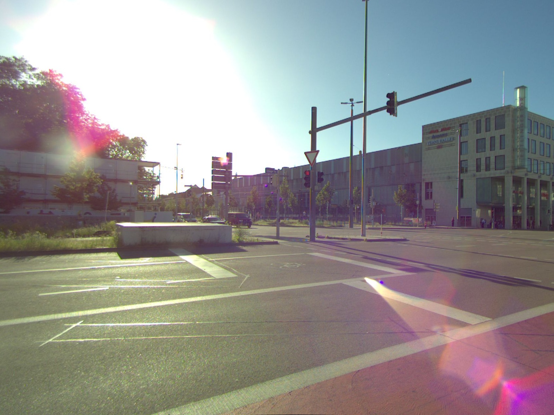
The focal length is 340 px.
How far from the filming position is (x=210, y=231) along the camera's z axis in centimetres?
1345

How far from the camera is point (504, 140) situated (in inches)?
2296

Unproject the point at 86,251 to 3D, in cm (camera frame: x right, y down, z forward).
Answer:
(-565, 127, 1045)

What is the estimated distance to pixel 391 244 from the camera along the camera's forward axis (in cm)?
1430

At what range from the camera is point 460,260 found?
994 cm

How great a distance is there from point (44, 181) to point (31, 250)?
124ft

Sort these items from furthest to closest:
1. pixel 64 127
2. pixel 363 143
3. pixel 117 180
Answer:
pixel 64 127, pixel 117 180, pixel 363 143

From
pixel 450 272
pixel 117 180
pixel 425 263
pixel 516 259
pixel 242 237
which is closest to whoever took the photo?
pixel 450 272

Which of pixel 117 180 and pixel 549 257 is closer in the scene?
pixel 549 257

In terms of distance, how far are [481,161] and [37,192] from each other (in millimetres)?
69557

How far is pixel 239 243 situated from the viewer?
1292cm

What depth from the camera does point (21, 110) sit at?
47484 mm

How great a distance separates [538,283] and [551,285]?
0.21 metres

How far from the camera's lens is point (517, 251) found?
1229cm

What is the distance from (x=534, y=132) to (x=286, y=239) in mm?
70126

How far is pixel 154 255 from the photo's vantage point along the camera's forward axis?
9.99m

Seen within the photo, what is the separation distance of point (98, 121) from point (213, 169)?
42.8 m

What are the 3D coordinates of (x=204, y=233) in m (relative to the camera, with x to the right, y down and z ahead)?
(-2.79, 0.98, 13.30)

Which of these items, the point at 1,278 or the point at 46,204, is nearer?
the point at 1,278

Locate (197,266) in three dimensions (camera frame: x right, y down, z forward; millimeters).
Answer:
(-1919, 1371, 8394)

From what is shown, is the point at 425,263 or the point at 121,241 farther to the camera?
the point at 121,241

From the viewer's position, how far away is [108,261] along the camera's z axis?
8.87m

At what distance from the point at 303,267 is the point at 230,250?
3445mm
